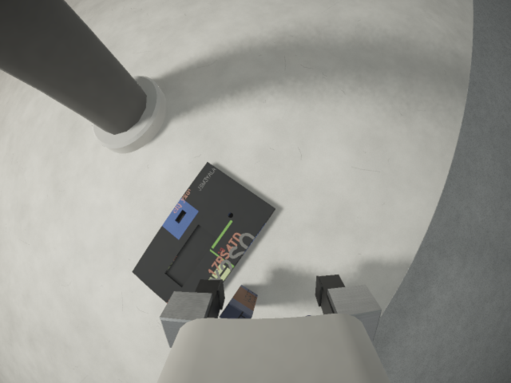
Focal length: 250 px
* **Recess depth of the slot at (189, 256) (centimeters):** 0.3
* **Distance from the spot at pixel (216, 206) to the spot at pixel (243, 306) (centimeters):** 9.1
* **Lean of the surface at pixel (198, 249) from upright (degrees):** 90
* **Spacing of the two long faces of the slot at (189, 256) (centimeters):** 2.0
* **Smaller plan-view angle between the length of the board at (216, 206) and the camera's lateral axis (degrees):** 55
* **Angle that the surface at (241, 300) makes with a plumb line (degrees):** 0
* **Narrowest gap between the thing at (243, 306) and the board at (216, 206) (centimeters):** 1.4
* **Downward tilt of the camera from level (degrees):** 79
